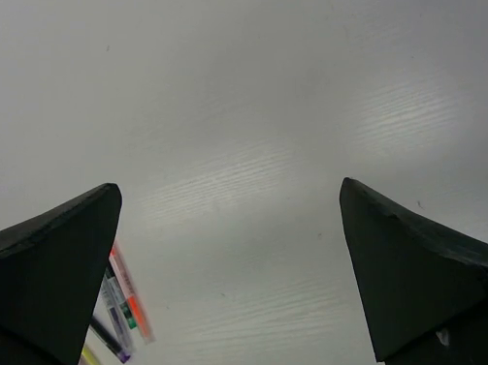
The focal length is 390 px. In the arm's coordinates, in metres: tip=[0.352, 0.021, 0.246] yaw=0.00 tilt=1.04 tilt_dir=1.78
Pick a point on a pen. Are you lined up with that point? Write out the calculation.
Pen: at (120, 354)
Going straight down, the gripper lands at: (317, 188)
Error right in the picture ≈ -0.213 m
Error up in the picture ≈ -0.174 m
Picture right, in the arm's axes = (cos(yaw), sin(yaw)) = (cos(0.00), sin(0.00)) = (1.000, 0.000)
Picture up, in the arm's axes = (-sin(yaw), cos(yaw)) = (0.000, 1.000)
Move = error right × picture right + error up × picture up = -0.213 × (1.000, 0.000) + (-0.174) × (0.000, 1.000) = (-0.213, -0.174) m
New position = tip + move = (0.352, 0.021) + (-0.213, -0.174) = (0.139, -0.153) m
Length of the move = √((-0.213)² + (-0.174)²) = 0.275 m
Lined up (within 0.02 m)? 0.275 ≥ 0.02, so no
